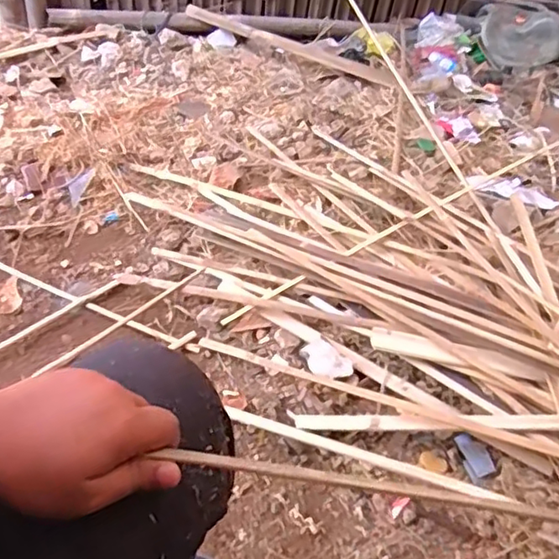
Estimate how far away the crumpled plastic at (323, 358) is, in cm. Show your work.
Edges: (305, 344), (347, 378)
Real span ~ 8.5 cm
Span in the image = sqrt((347 - 305)**2 + (378 - 344)**2) = 54 px
Focal length ~ 600 px
Distance from the camera = focal length * real span / span in the image = 600 * 8.5 / 54 = 94.4 cm
